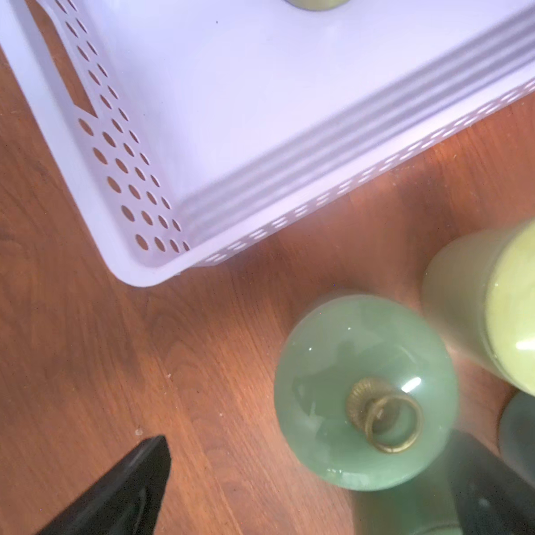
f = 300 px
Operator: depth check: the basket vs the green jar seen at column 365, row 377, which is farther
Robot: the basket
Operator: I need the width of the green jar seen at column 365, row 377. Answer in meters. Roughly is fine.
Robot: 0.08 m
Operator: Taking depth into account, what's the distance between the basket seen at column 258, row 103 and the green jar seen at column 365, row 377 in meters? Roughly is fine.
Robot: 0.19 m
